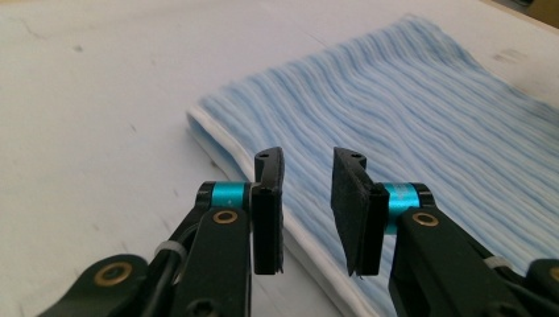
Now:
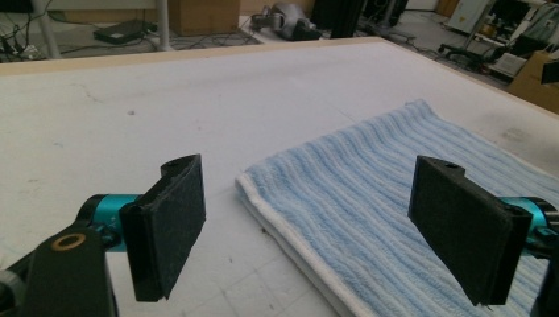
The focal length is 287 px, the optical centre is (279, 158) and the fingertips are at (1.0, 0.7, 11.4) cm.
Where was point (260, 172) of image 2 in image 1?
[218, 102]
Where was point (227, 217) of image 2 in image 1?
[176, 153]
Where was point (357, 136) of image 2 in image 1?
[329, 61]
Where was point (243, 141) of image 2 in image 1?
[201, 74]
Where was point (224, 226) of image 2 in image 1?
[172, 161]
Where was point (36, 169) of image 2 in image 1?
out of view
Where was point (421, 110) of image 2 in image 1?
[409, 28]
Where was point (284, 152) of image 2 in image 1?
[245, 80]
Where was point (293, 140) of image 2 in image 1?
[256, 68]
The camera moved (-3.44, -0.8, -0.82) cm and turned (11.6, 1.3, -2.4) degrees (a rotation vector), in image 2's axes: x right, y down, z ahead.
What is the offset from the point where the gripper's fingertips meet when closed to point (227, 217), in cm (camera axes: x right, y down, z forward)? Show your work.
In image 1: (176, 153)
Lens distortion: small
With the camera's turn undone = (176, 153) rotated by (-11.6, -1.3, 2.4) degrees = (166, 207)
Disparity in x = 166 - 227 = -61 px
Pixels from centre = 166 - 279 = -113 px
Depth = (focal length * move right - pixels from centre * move ahead) / disparity = (287 * (-3.44) - (-113) * (-0.82)) / (-61) = (-987.28 - 92.66) / (-61) = -1079.94 / (-61) = 17.7 cm
Right of the camera = (x - centre x) * depth / focal length = (227 - 279) * 17.7 / 287 = -3.2 cm
Down from the camera = (y - centre y) * depth / focal length = (217 - 158) * 17.7 / 287 = 3.6 cm
Offset = (right, down, depth) - fingertips = (-3.2, 3.6, 17.7) - (1.0, 0.7, 11.4) = (-4.2, 2.9, 6.3) cm
Between the fingers? no
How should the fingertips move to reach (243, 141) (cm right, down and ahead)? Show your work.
In image 1: (201, 74)
Lens distortion: small
With the camera's turn undone = (201, 74) rotated by (-11.6, -1.3, 2.4) degrees = (199, 131)
Disparity in x = 199 - 243 = -44 px
Pixels from centre = 199 - 279 = -80 px
Depth = (focal length * move right - pixels from centre * move ahead) / disparity = (287 * (-3.44) - (-80) * (-0.82)) / (-44) = (-987.28 - 65.6) / (-44) = -1052.88 / (-44) = 23.9 cm
Right of the camera = (x - centre x) * depth / focal length = (243 - 279) * 23.9 / 287 = -3.0 cm
Down from the camera = (y - centre y) * depth / focal length = (141 - 158) * 23.9 / 287 = -1.4 cm
Offset = (right, down, depth) - fingertips = (-3.0, -1.4, 23.9) - (1.0, 0.7, 11.4) = (-4.0, -2.1, 12.5) cm
Between the fingers? no
